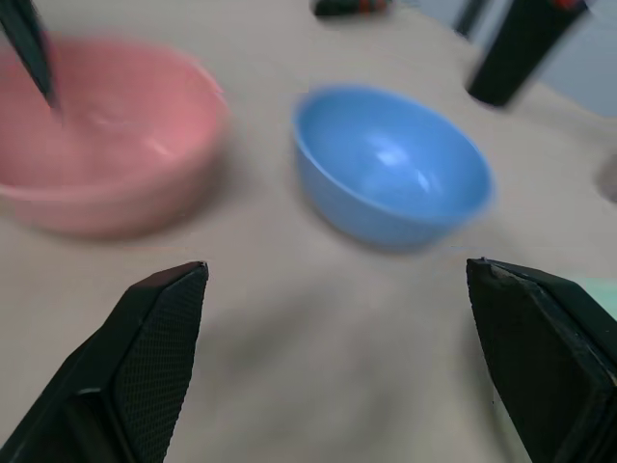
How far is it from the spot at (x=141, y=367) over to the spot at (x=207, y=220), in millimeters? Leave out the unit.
172
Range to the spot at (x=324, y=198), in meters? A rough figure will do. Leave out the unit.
0.21
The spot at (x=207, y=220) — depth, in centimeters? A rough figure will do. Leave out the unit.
23
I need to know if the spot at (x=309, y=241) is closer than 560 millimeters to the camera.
yes
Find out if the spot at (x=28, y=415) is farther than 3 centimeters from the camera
yes
